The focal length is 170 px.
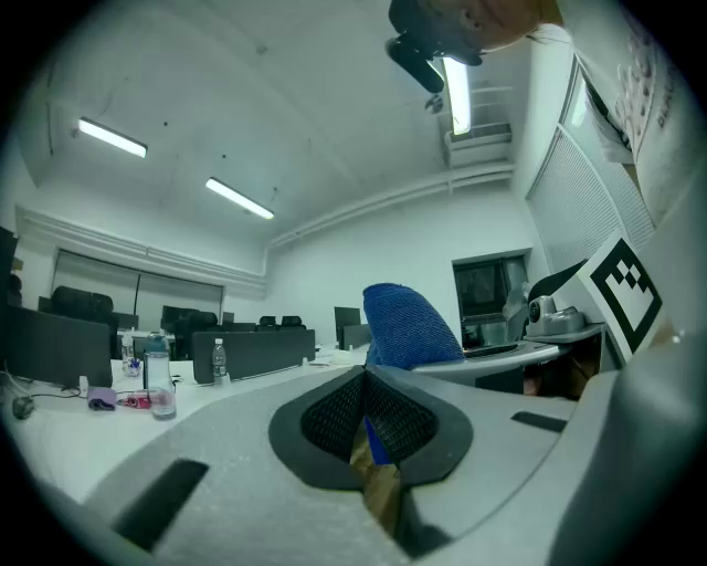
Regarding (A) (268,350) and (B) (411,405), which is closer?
(B) (411,405)

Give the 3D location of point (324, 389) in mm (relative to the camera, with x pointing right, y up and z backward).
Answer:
(-18, -55, -76)

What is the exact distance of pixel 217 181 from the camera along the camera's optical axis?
1614mm

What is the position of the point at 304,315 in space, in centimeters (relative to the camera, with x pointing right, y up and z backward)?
(-107.2, -63.5, -313.2)

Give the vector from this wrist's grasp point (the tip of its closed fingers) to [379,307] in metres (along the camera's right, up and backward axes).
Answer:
(0.009, 0.032, -0.030)

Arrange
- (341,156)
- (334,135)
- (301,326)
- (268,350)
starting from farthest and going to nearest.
(301,326), (341,156), (334,135), (268,350)

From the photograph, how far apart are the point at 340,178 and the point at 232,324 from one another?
3.392 meters

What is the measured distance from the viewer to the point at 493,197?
193.8 cm

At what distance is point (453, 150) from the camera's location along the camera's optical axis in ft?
5.425

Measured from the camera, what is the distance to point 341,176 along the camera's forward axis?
2.527 meters

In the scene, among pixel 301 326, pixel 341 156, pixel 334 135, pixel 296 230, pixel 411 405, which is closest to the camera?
pixel 411 405

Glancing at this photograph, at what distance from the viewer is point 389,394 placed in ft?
0.262

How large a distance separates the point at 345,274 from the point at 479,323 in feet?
7.157

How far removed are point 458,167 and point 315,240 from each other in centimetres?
285.5

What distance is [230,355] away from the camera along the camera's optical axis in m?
0.668

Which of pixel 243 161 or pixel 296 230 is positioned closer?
pixel 243 161

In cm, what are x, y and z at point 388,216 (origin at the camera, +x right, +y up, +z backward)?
(48.7, 113.5, -270.3)

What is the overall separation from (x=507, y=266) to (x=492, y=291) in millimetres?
392

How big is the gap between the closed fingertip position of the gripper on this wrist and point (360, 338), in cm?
179.8

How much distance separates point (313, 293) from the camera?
3.123 meters

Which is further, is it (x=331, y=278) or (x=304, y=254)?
(x=304, y=254)

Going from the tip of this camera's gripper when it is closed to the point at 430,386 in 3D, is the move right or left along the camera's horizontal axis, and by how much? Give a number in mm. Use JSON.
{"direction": "right", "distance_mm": 28}

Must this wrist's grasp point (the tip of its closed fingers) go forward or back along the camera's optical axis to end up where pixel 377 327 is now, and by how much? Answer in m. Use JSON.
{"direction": "forward", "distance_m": 0.025}

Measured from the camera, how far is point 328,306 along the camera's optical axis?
2.917 m

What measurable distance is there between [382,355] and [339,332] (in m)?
1.532

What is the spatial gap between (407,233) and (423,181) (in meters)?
0.803

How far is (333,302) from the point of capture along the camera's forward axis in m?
2.888
